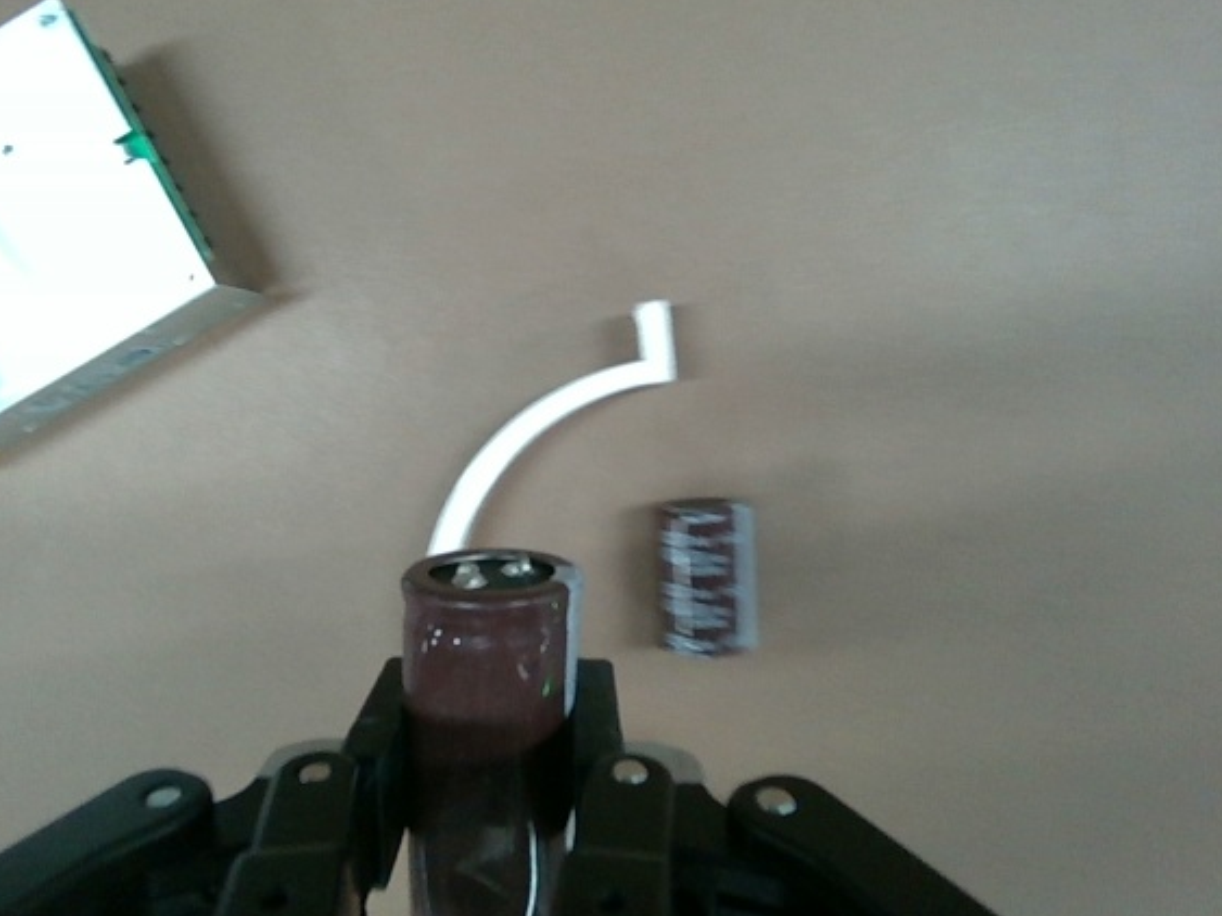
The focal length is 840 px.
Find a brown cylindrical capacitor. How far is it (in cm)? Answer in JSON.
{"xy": [489, 615], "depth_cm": 12.6}
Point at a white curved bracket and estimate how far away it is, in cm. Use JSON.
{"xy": [654, 367], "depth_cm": 25.8}
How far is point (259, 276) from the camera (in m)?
0.290
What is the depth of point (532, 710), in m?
0.129
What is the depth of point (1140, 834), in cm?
28.4
